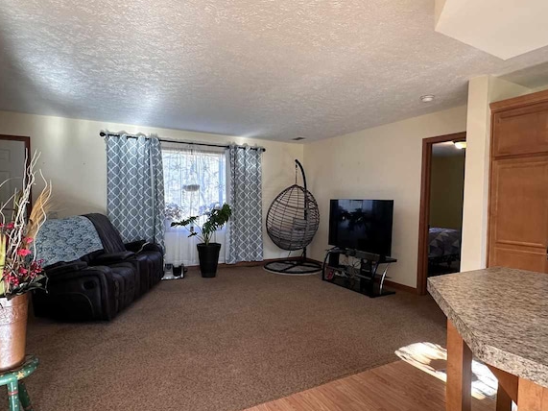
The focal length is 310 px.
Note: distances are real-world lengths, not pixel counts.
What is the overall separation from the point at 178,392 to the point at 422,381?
1652 millimetres

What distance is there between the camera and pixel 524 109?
256cm

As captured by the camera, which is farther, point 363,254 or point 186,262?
point 186,262

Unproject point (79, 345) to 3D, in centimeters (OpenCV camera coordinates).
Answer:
(-165, 118, 260)

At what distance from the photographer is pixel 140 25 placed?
2095 millimetres

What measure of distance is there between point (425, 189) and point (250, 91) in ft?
8.43

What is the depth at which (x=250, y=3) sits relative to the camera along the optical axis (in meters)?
1.83

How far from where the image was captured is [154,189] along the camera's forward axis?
5041 mm

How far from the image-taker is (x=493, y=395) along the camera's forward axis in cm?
197

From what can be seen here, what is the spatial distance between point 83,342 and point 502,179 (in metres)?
3.87

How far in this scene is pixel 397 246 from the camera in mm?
4503

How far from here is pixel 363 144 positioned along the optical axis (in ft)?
16.7

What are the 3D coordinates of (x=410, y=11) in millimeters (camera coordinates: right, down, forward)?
(811, -1154, 1899)

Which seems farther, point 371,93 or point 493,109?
point 371,93

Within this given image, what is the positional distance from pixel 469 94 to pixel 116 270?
3.91 meters

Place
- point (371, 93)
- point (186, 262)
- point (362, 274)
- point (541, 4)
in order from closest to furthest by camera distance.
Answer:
point (541, 4) → point (371, 93) → point (362, 274) → point (186, 262)

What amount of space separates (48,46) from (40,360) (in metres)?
2.38

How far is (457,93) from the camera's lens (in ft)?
10.9

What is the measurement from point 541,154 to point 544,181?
8.6 inches

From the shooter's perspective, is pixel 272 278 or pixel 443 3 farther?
pixel 272 278

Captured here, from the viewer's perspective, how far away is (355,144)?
523 centimetres

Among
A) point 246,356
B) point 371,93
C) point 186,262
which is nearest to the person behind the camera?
point 246,356

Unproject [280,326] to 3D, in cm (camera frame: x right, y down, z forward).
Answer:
(7, 120, 306)
